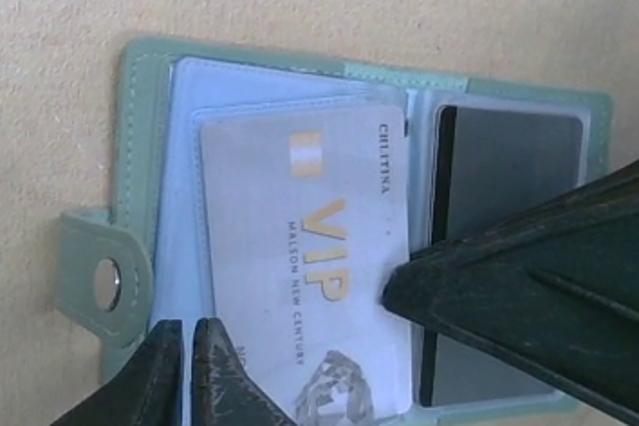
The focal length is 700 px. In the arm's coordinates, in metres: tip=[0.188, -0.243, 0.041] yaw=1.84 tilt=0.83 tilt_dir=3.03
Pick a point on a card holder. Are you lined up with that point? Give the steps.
Card holder: pixel (136, 255)
Going straight down, the gripper lands at: (156, 314)
Error right in the image: about -0.012 m
Error up in the image: about 0.018 m
Image right, in the arm's axes = (cos(yaw), sin(yaw)) = (cos(1.84), sin(1.84)) = (-0.266, 0.964)
Image up, in the arm's axes = (-sin(yaw), cos(yaw)) = (-0.964, -0.266)
Move = error right * image right + error up * image up = -0.012 * (-0.266, 0.964) + 0.018 * (-0.964, -0.266) = (-0.014, -0.016) m
New position = tip + move = (0.188, -0.243) + (-0.014, -0.016) = (0.174, -0.259) m
Length of the move = sqrt((-0.014)^2 + (-0.016)^2) = 0.021 m
Lined up (within 0.02 m)? 0.021 >= 0.02, so no
